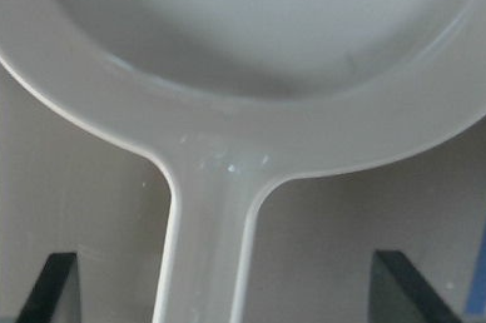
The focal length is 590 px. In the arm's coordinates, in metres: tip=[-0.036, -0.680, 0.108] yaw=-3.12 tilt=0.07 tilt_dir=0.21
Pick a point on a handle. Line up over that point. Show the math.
Handle: at (218, 192)
Where the gripper would land: (228, 210)
Error right in the picture ≈ -0.004 m
Error up in the picture ≈ 0.006 m
Picture right, in the arm's axes = (cos(yaw), sin(yaw)) = (cos(-3.12), sin(-3.12)) = (-1.000, -0.022)
Picture up, in the arm's axes = (-sin(yaw), cos(yaw)) = (0.022, -1.000)
Move = error right · picture right + error up · picture up = -0.004 · (-1.000, -0.022) + 0.006 · (0.022, -1.000) = (0.004, -0.006) m
Target = tip + move = (-0.036, -0.680) + (0.004, -0.006) = (-0.032, -0.686) m
Distance to move = √(0.004² + (-0.006)²) = 0.007 m
Lined up before moving (within 0.02 m)? 0.007 < 0.02, so yes
